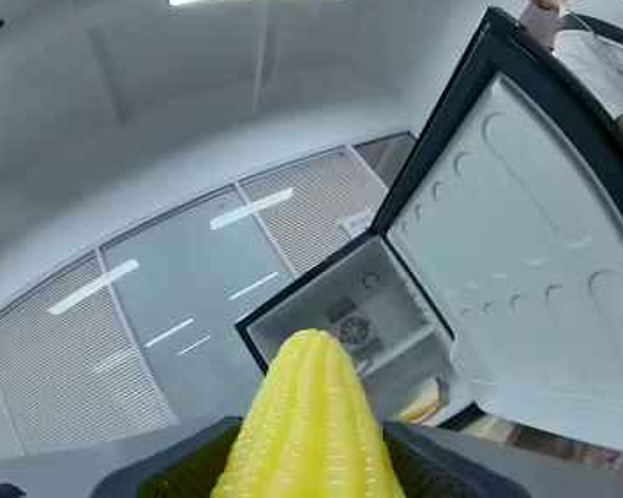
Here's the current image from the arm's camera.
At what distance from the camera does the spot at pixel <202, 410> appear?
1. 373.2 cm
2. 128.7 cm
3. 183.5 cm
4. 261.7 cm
2.
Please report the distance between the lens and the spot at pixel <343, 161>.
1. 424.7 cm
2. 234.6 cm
2.
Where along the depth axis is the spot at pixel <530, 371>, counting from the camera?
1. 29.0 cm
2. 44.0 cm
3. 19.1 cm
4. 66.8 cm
1.
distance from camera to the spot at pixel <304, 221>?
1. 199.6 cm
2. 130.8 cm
1.
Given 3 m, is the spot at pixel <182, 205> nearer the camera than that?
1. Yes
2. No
1.
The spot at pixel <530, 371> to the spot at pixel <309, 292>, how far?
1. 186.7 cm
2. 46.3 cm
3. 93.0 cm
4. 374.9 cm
2.
